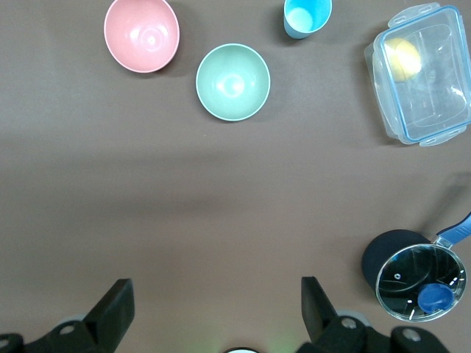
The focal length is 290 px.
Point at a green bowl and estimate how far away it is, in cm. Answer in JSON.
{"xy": [232, 75], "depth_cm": 56.4}
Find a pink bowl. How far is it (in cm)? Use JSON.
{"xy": [141, 27], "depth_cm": 54.3}
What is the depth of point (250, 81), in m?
0.564
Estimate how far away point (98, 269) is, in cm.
67.0
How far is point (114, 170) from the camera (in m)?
0.616
